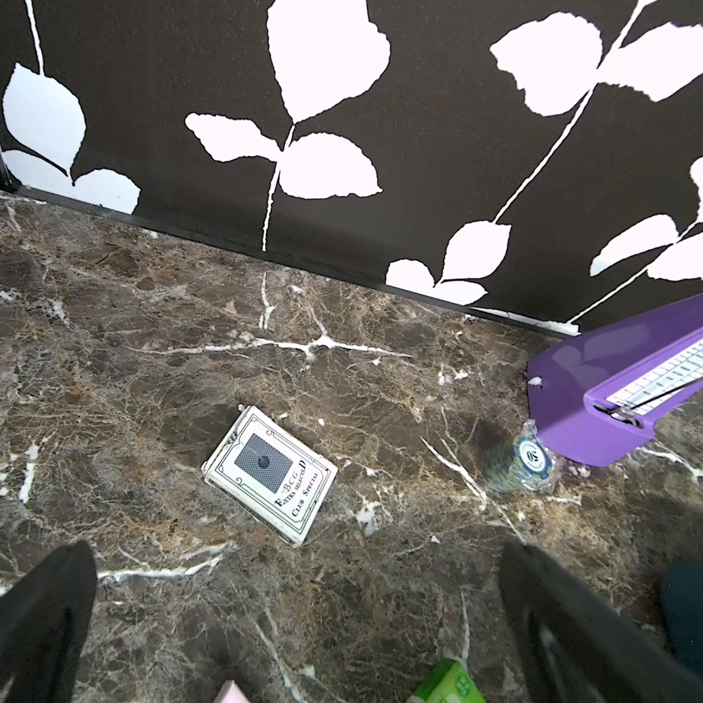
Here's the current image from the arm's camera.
<question>How far must the end effector move forward until its tips are level with the white card box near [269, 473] in cm? Just the number.</question>
<answer>17.9</answer>
<question>how far is the purple pyramid-shaped metronome away from the gripper tips
Measure in cm. Just the number.</question>
<answer>42.1</answer>
<question>The gripper needs to line up with the white card box; what side-to-side move does that take in cm? Just the number. Positive means right.</question>
<answer>-2.8</answer>
